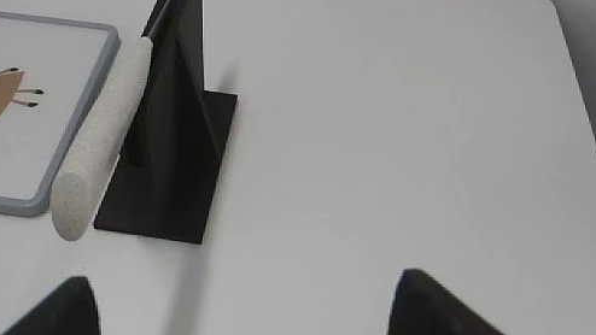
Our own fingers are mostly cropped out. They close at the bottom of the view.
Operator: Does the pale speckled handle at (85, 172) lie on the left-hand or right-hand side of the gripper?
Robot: left
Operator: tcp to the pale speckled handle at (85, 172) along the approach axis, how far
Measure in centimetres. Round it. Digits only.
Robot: 14
